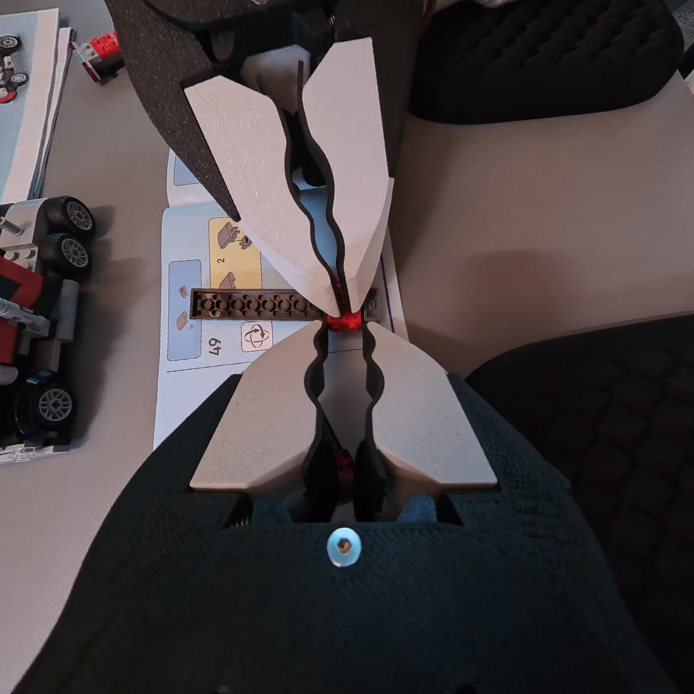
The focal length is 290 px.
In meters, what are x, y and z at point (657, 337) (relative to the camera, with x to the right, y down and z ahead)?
(0.133, -0.004, 0.125)

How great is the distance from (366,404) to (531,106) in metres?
0.208

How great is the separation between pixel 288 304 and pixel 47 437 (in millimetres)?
121

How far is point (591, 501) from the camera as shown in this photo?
10.8cm

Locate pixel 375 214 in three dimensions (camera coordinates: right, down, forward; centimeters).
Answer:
(1.1, -5.2, 11.4)

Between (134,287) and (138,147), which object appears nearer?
(134,287)

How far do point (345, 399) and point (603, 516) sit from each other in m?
0.107

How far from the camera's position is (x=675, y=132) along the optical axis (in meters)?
0.181

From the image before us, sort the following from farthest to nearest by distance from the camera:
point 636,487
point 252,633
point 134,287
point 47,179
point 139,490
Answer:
point 47,179 > point 134,287 > point 636,487 > point 139,490 > point 252,633

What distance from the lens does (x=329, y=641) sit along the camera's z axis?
0.131ft

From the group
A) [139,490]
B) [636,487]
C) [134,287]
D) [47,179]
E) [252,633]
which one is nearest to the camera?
[252,633]

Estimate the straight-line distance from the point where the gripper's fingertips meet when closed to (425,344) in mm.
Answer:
41

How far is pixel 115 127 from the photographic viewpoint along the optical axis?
19.4cm

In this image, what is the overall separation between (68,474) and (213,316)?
9.7 centimetres

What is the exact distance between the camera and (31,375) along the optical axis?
13.0 cm

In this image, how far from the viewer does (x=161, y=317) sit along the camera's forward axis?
155 millimetres

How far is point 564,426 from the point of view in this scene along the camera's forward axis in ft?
0.380

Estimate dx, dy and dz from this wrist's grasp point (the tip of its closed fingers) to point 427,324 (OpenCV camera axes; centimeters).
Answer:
(4.2, -0.2, 0.6)

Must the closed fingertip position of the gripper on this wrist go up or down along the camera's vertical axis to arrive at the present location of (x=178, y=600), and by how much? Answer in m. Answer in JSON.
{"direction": "down", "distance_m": 0.048}

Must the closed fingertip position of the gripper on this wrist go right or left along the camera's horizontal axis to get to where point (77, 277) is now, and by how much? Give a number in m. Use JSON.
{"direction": "left", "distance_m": 0.149}

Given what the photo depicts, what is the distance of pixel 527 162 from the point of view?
0.581 ft

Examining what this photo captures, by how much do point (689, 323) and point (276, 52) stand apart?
20.1cm

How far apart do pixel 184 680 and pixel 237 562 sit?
0.013 metres

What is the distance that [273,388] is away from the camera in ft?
0.290

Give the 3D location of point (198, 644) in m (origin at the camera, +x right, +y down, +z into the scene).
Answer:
(-0.020, 0.040, 0.040)

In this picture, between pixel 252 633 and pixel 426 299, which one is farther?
pixel 426 299

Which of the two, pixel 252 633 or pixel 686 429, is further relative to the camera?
pixel 686 429
